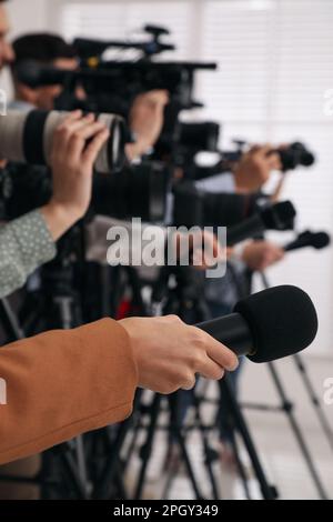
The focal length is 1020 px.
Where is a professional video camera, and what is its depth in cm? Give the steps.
Position in the image: (139, 46)
Edges: (77, 49), (171, 43)
Size in pixels = √((171 − 77)² + (49 − 43)²) = 94 px
True size ≈ 23.4 cm
Depth = focal length × true size ÷ size in pixels = 1020 × 23.4 ÷ 94 = 253.9 cm
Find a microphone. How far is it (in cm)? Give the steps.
Position in the image: (268, 324)
Edges: (201, 329), (316, 315)
Size in pixels = √((316 − 201)² + (329 − 315)²) = 116 px
True size ≈ 16.1 cm
Depth = focal length × true size ÷ size in pixels = 1020 × 16.1 ÷ 116 = 141.6 cm
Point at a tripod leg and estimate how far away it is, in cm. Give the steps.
Position in the image: (298, 432)
Edges: (269, 362), (324, 499)
Size in pixels = √((324 − 269)² + (499 − 362)²) = 148 px
True size ≈ 42.8 cm
Depth = focal length × true size ÷ size in pixels = 1020 × 42.8 ÷ 148 = 295.0 cm
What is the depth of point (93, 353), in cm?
135.8
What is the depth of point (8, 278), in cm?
180.9
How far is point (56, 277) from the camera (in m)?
2.144
